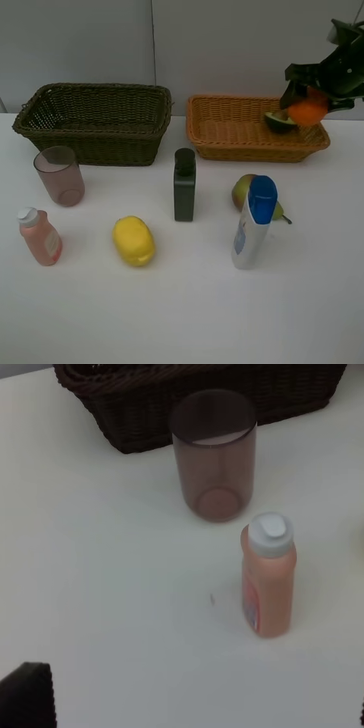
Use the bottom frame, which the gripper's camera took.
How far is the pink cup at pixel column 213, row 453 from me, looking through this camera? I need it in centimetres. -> 32.4 cm
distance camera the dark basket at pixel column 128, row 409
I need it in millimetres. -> 407 mm
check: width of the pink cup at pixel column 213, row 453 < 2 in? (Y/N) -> N
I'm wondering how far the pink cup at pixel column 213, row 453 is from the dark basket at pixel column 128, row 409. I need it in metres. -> 0.132 m
